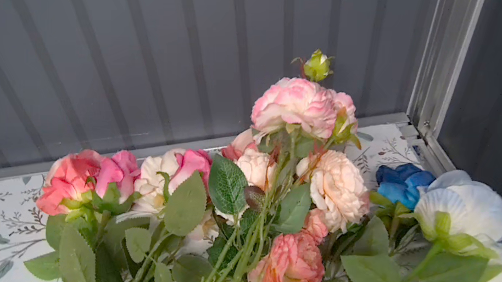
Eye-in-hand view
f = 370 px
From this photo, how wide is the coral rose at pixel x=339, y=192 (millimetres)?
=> Approximately 50 millimeters
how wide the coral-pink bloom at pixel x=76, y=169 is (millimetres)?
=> Approximately 45 millimeters
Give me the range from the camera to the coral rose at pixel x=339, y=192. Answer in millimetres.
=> Approximately 312 millimeters
